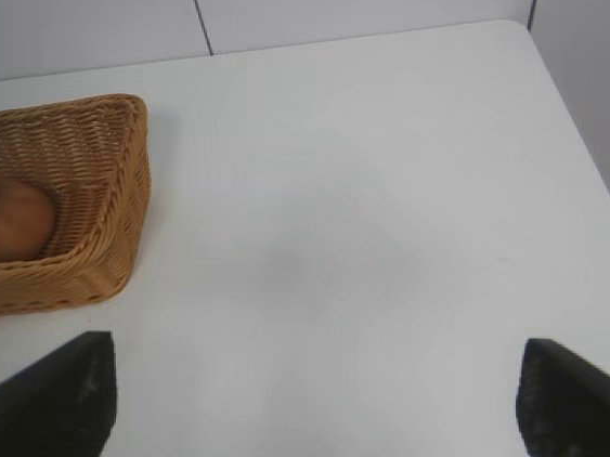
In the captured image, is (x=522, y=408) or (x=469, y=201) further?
(x=469, y=201)

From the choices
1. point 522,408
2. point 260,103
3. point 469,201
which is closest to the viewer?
point 522,408

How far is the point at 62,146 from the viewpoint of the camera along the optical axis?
51.1cm

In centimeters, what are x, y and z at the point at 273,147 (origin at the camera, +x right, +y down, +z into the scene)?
(-3.1, -8.1, 55.6)

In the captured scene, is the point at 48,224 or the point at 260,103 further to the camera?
the point at 260,103

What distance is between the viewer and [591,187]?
464 millimetres

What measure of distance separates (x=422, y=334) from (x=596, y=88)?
0.40 meters

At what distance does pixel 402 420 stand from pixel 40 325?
0.28 m

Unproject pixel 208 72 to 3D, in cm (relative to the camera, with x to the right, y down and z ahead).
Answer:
(-11.6, -18.9, 67.6)

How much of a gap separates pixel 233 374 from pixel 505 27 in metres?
0.53

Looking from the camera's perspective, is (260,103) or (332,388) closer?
(332,388)

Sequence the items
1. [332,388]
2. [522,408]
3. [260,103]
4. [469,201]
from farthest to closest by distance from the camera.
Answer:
1. [260,103]
2. [469,201]
3. [332,388]
4. [522,408]

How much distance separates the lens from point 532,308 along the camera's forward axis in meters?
0.39

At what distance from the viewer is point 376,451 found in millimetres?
337

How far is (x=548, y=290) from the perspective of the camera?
15.74 inches

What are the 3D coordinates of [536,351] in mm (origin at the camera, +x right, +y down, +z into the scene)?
(47, 25, 113)

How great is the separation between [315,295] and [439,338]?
0.10 m

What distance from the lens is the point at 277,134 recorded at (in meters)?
0.57

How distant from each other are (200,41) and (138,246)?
318mm

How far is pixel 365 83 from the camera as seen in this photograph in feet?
2.02

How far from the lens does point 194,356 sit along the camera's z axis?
40.0 centimetres

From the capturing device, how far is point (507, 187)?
476mm

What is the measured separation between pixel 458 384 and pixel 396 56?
0.42 metres
